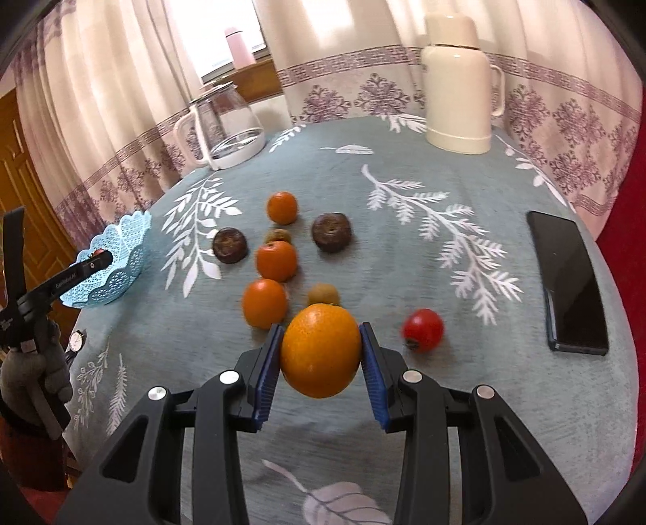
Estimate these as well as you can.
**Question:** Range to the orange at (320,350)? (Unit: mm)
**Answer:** About 94 millimeters.

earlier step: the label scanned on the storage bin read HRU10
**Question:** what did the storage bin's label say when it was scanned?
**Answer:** the label read HRU10.

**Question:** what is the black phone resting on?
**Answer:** the tablecloth on the table

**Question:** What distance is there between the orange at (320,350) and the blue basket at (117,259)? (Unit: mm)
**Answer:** About 457 millimeters.

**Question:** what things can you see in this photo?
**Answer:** there's an orange, some smaller orange fruits, a red tomato-like fruit, two dark brown round fruits, a couple of small yellowish-brown fruits, a phone, a glass pot, a cream jug, a blue basket, a pink bottle, curtains and black grippers.

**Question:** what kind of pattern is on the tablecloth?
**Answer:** it has white leafy sprigs and single leaves printed on it.

